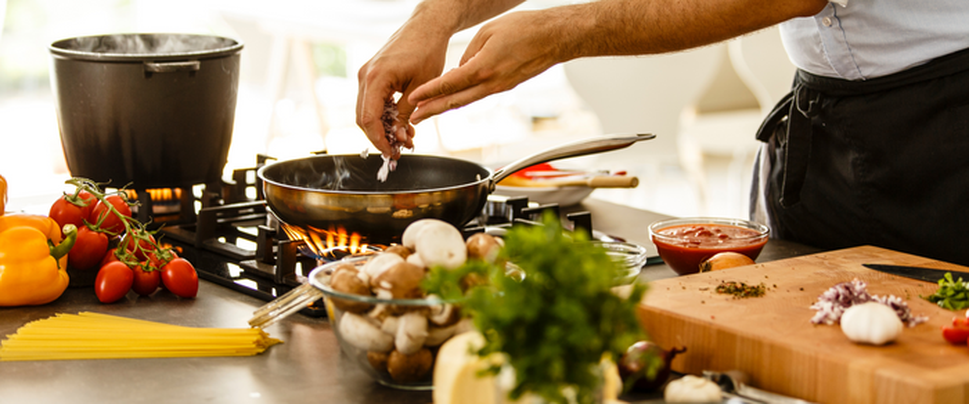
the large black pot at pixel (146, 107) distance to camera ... 170.2 cm.
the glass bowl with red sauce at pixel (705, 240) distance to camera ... 151.1 cm.
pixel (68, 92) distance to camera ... 169.3 cm.
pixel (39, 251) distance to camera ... 141.4 cm.
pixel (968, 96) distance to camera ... 159.3 cm.
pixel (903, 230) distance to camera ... 169.8 cm.
